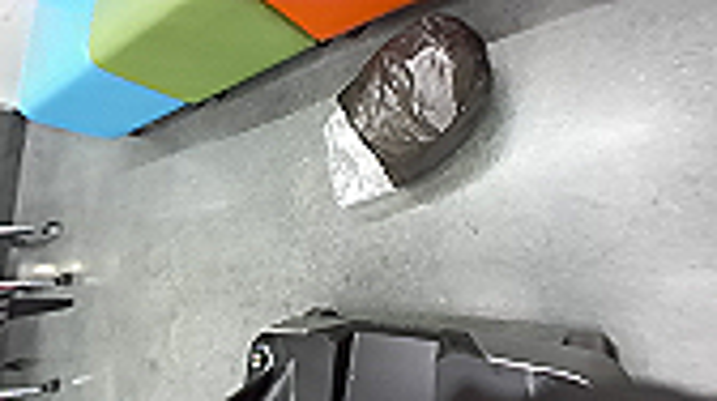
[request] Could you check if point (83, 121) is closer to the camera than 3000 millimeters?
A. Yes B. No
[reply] A.
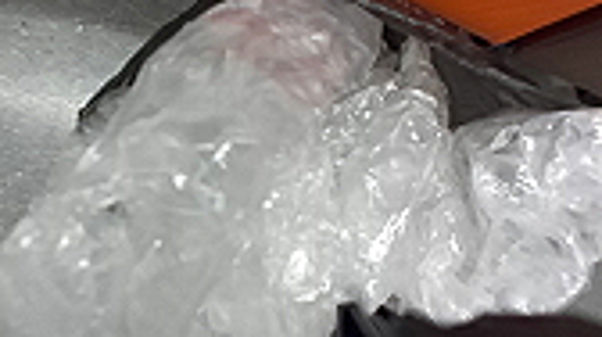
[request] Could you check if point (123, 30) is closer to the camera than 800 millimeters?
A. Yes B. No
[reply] A.
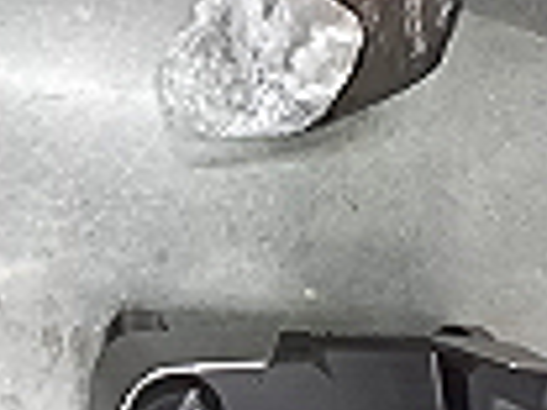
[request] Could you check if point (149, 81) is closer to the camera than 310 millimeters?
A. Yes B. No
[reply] B.
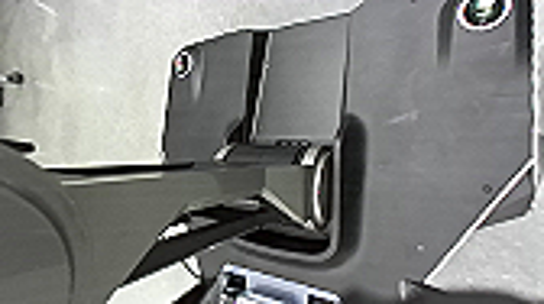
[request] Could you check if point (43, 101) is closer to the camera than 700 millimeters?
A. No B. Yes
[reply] A.
